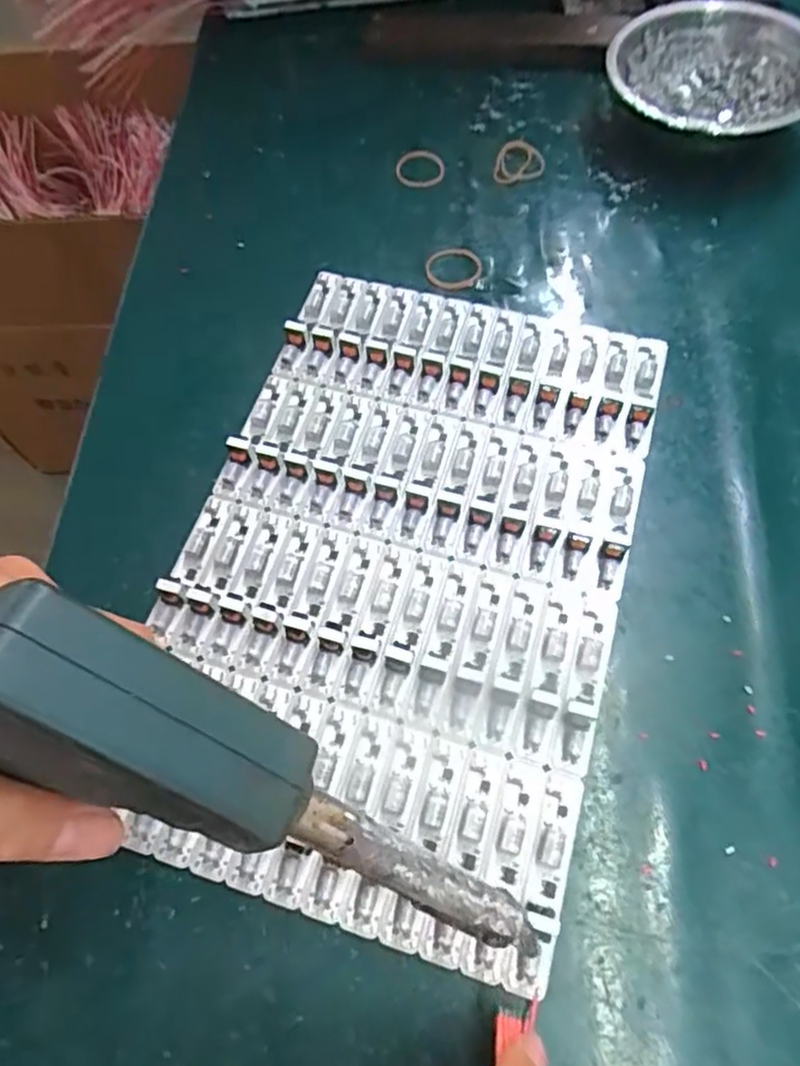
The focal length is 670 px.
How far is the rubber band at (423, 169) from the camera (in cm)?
41.3
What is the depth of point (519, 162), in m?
0.408
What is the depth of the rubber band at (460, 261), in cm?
37.7
